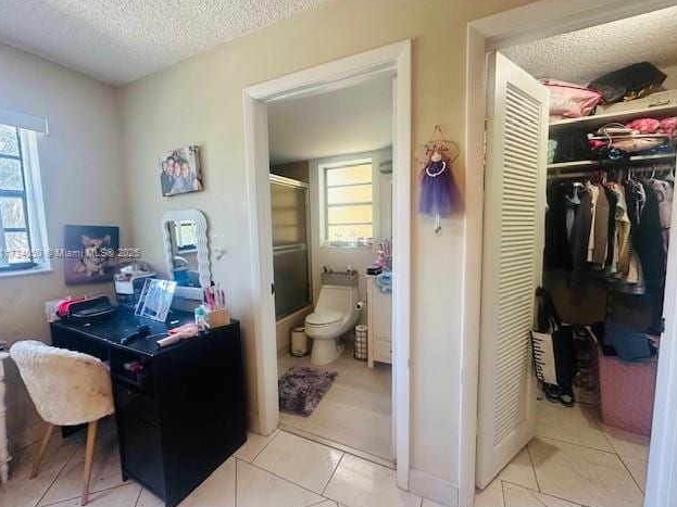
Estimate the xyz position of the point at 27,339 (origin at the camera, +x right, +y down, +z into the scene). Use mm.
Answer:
(-1905, 528, 1673)

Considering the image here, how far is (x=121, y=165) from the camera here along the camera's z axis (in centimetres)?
210

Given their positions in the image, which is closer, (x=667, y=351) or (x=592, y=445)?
(x=667, y=351)

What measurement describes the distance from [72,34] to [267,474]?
102 inches

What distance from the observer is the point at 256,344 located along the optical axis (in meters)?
1.70

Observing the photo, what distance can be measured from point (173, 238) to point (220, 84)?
1052mm

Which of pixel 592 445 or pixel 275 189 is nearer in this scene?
pixel 592 445

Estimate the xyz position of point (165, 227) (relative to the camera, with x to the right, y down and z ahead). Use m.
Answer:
(-1.22, -0.18, 1.93)

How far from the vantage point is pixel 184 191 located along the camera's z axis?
70.9 inches

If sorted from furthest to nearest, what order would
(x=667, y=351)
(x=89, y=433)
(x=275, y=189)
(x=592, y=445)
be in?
(x=275, y=189), (x=592, y=445), (x=89, y=433), (x=667, y=351)

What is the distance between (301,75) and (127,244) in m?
1.84

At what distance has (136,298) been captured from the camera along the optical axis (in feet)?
6.11

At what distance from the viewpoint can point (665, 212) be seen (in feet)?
5.32

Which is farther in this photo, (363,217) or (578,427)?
(363,217)

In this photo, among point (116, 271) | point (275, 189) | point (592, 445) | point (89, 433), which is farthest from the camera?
point (275, 189)

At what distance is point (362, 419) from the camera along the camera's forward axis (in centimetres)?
187

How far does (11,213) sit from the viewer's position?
1.65 metres

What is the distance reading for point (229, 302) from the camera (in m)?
1.76

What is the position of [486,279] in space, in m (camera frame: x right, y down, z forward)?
(0.65, 0.12, 1.22)

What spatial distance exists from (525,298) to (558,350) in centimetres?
38

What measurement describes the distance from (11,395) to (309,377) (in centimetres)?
187

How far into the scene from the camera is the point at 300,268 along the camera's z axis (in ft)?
11.0

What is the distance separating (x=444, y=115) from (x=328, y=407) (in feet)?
6.46
